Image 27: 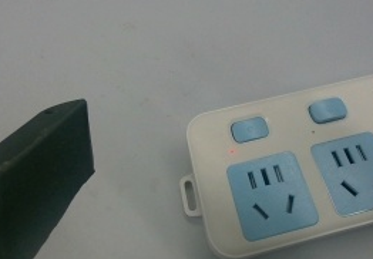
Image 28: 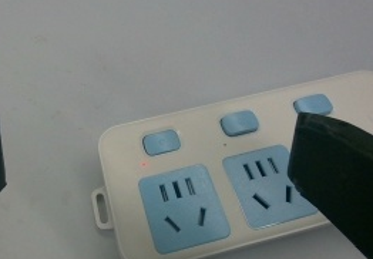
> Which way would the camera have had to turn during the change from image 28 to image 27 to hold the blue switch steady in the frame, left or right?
Right.
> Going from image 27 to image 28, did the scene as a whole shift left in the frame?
Yes.
